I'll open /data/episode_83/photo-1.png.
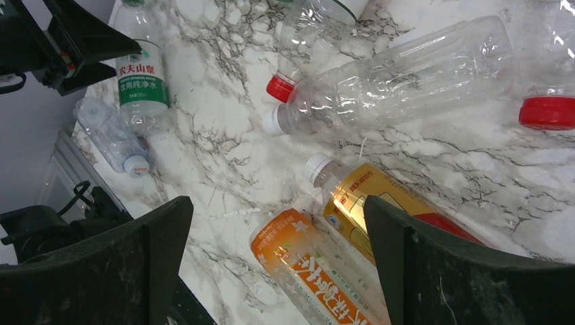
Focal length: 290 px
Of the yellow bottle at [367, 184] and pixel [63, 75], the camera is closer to the yellow bottle at [367, 184].
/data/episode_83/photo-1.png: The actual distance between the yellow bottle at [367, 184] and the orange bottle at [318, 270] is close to 0.090 metres.
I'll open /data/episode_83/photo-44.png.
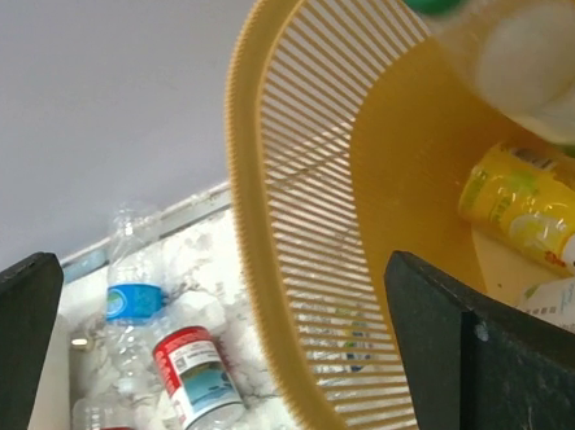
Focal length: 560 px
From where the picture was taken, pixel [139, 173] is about 0.611 metres away.
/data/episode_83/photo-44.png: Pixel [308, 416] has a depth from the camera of 0.206 metres.
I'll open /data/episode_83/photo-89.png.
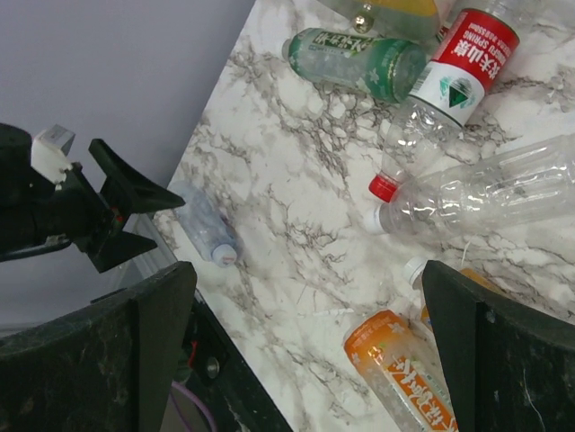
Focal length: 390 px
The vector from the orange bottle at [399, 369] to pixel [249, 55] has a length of 0.541 metres.
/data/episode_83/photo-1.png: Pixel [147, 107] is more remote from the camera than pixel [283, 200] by 0.063 metres.
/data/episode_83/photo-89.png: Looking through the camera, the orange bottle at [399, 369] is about 0.335 metres away.
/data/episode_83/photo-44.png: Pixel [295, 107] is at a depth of 0.287 metres.
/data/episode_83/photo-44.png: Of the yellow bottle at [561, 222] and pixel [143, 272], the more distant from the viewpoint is pixel [143, 272].
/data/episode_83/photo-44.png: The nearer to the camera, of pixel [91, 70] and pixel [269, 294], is pixel [269, 294].
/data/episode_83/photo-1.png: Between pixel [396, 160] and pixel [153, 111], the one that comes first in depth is pixel [396, 160].
